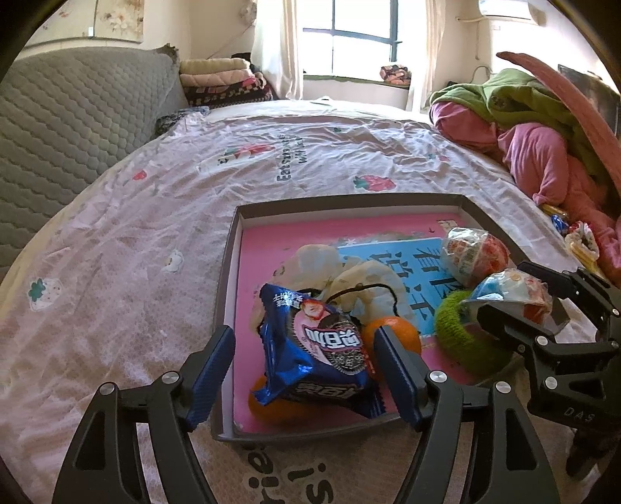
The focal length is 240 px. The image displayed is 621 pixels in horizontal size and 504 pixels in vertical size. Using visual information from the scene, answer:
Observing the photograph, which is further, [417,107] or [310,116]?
[417,107]

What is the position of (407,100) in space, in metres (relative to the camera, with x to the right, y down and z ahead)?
(1.219, -2.011, 2.201)

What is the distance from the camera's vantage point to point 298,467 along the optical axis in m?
0.104

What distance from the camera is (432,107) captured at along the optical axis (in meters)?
0.783

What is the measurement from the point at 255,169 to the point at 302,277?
1.001 feet

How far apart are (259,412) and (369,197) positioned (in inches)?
9.67

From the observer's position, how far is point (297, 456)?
0.109 meters

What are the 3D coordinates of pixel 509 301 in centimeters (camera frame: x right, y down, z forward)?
(12.1, 2.1, 10.5)

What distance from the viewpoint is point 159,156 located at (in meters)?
0.455

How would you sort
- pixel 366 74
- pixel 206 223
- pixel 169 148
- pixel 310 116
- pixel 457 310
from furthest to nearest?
1. pixel 366 74
2. pixel 310 116
3. pixel 169 148
4. pixel 206 223
5. pixel 457 310

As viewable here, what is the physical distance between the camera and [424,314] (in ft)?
0.574

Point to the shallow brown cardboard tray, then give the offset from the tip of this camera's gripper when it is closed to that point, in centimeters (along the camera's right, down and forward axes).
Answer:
[349, 202], offset (5.0, -10.9, 13.7)

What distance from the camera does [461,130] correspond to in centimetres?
63.3

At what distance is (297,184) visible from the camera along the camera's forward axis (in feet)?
1.139

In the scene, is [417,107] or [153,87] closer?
[153,87]

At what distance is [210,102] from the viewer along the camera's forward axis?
130.3cm

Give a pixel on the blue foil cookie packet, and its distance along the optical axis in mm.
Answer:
[318,349], 101 mm

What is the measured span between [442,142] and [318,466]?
0.780 m
